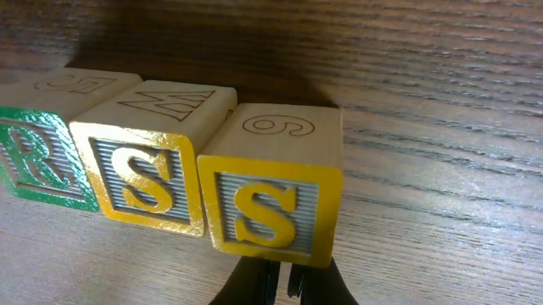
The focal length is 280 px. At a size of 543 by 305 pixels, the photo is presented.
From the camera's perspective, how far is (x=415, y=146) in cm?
7.9

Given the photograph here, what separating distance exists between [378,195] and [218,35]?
0.069 meters

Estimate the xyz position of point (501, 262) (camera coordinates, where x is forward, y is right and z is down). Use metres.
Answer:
(0.093, 0.079, 0.038)

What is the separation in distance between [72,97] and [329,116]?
0.213 ft

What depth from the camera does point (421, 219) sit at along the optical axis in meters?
0.091

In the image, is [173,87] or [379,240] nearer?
[173,87]

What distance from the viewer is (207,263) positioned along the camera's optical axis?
0.129 m

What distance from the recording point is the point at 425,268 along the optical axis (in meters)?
0.102

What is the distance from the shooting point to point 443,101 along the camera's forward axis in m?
0.071

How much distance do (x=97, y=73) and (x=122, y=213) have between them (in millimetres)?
45

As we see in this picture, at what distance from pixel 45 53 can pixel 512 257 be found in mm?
169

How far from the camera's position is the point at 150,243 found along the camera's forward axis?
0.428 feet

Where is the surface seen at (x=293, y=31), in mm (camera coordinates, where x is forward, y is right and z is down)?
(70, 6, -31)

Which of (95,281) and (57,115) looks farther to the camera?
(95,281)

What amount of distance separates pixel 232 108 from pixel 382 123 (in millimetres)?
42

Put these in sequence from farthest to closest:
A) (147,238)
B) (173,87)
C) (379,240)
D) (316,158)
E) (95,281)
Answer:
(95,281), (147,238), (379,240), (173,87), (316,158)

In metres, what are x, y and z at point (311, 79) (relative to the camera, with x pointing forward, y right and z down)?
(0.075, 0.012, -0.020)

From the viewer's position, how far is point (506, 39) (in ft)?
0.202

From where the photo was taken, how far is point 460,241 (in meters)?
0.092

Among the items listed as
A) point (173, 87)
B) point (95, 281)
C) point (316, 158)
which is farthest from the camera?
point (95, 281)

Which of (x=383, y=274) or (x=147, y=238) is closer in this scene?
(x=383, y=274)

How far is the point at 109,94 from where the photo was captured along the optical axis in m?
0.073
